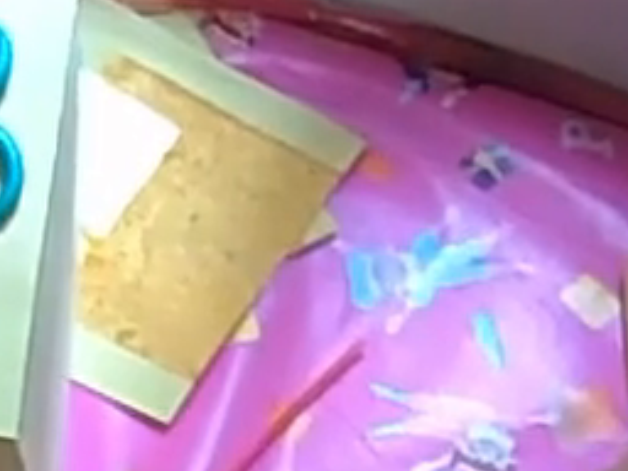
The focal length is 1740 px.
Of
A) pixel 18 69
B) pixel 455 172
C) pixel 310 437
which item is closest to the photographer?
pixel 18 69

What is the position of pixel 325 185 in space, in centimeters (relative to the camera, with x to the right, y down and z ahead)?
(0.4, -2.1, 73.1)

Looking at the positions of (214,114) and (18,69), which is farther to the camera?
(214,114)

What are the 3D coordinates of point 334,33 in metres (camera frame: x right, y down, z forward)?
(0.009, -0.090, 0.777)

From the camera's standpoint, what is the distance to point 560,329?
2.325 ft

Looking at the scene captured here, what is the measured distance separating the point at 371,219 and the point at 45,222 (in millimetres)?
227

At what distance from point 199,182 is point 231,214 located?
2.2 cm

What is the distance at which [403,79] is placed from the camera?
766 mm

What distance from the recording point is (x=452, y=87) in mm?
763

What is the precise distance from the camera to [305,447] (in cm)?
66.8

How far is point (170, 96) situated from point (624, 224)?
197 millimetres

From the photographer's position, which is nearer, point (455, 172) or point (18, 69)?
point (18, 69)

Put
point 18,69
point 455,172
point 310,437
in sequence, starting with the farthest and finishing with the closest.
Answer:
point 455,172
point 310,437
point 18,69

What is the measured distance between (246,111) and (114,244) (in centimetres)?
8.7

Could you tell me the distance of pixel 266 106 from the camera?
747 millimetres

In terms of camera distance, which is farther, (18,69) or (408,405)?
(408,405)

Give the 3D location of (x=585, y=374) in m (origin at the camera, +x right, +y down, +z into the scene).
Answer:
(0.106, 0.054, 0.698)

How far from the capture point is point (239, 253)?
2.328 feet

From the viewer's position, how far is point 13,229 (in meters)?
0.52

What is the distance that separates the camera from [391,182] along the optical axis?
0.74 m

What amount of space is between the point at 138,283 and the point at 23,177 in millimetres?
177

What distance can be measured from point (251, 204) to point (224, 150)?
0.03 meters

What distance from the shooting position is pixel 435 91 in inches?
30.04
